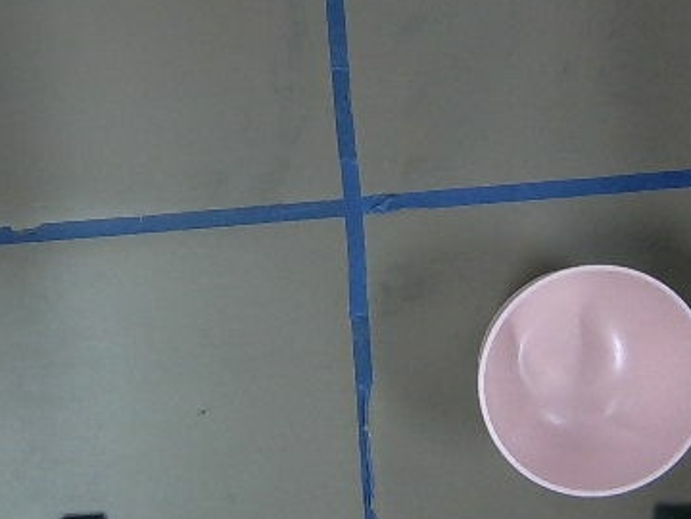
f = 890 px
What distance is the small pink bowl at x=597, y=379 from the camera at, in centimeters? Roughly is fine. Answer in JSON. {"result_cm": 52}
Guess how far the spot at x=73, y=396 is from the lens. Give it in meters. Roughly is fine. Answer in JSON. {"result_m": 0.50}
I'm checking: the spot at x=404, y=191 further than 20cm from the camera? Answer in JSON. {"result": true}
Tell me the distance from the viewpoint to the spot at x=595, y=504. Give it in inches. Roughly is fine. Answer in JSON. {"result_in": 21}
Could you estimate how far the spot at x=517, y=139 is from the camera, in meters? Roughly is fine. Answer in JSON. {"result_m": 0.50}
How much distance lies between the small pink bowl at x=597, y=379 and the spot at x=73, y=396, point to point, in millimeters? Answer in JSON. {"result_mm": 296}
